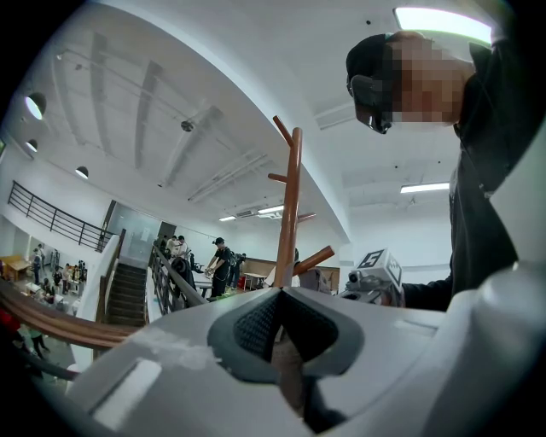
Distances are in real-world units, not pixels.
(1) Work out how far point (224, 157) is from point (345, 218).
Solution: 3.09 meters.
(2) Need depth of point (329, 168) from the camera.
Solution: 1.96 meters.
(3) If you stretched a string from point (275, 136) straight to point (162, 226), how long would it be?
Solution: 6.56 meters.
